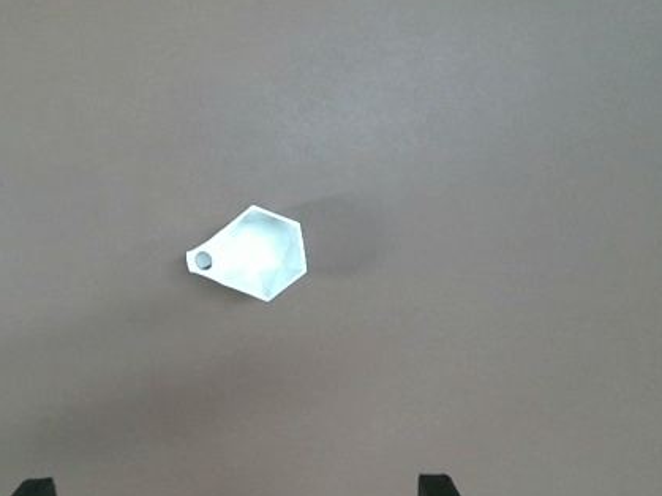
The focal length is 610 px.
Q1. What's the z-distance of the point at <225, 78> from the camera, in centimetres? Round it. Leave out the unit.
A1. 62

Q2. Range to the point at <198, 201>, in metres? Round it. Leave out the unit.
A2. 0.63

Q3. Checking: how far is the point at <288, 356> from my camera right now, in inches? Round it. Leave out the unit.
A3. 26

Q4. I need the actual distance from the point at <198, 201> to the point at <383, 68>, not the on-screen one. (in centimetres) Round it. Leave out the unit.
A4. 23

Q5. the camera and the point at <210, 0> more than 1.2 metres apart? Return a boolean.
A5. false

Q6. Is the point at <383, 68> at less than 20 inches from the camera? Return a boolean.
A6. false

